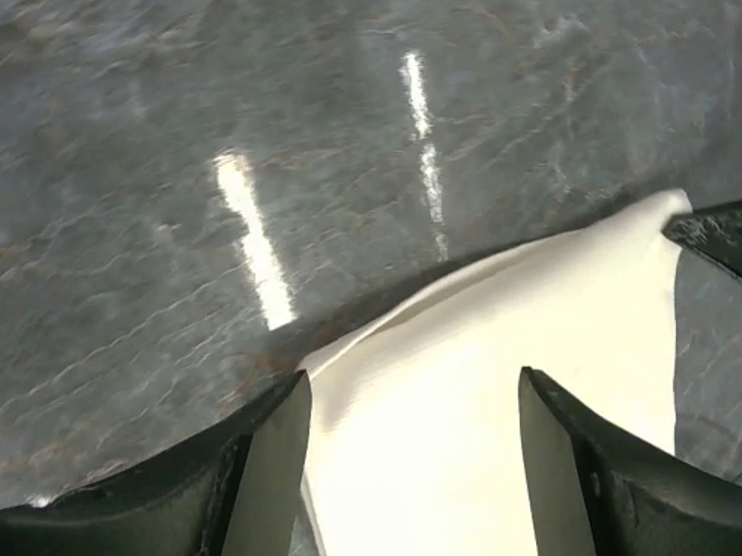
| the cloth at (416, 499) depth along approach from fingertips | 3.2 cm |
